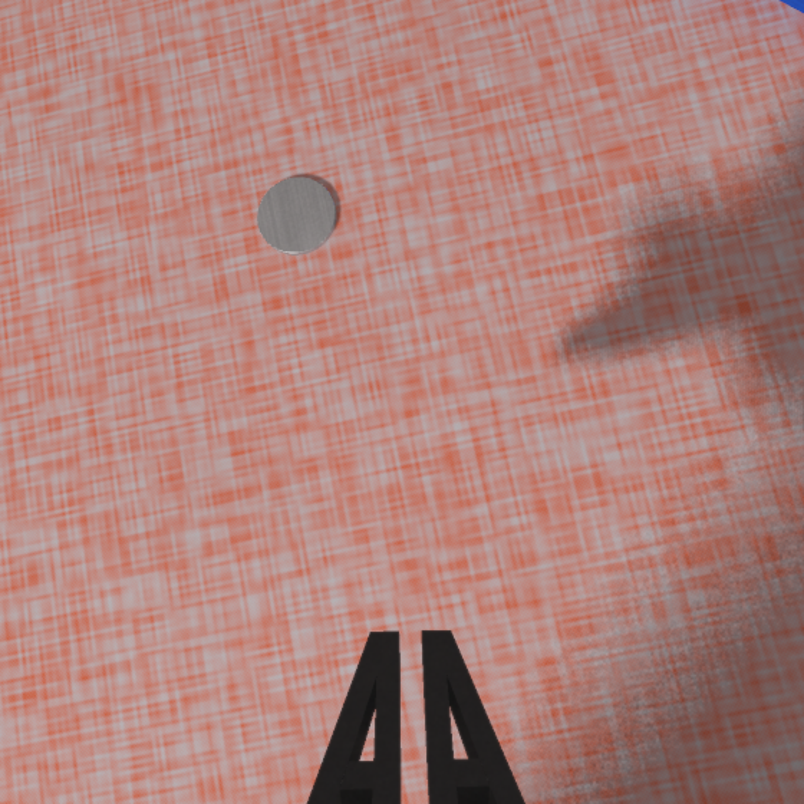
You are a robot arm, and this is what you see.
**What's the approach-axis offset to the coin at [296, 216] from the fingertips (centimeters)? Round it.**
11 centimeters

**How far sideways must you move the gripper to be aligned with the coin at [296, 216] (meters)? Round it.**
0.03 meters left

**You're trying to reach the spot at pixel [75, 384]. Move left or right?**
Left

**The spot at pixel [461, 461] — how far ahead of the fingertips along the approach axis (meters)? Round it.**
0.07 meters

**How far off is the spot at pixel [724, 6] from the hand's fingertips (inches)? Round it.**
8 inches

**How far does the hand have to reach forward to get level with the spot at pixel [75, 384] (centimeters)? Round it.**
9 centimeters

